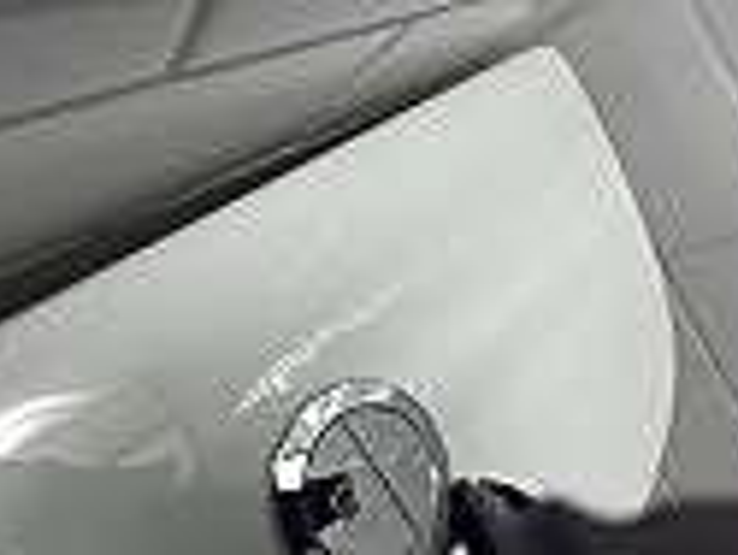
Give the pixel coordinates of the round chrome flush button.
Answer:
(357, 463)

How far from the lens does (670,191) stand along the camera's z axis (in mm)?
325

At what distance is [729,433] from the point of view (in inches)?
14.19

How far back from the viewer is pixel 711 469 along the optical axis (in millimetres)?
381

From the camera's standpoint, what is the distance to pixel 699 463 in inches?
15.19

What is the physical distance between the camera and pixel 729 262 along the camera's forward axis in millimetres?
318

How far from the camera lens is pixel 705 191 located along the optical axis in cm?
31.2

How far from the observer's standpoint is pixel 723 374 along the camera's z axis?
34.7 cm

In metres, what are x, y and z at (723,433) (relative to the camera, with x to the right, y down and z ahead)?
(0.247, 0.109, 0.364)

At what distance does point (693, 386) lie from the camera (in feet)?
1.195
